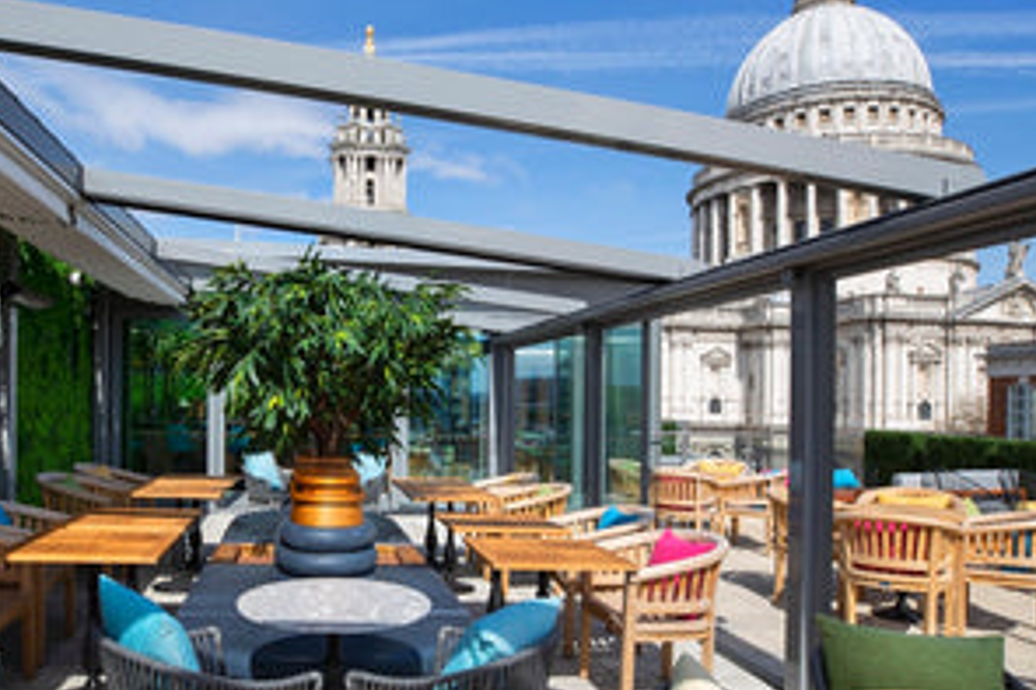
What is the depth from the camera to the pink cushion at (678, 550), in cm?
407.4
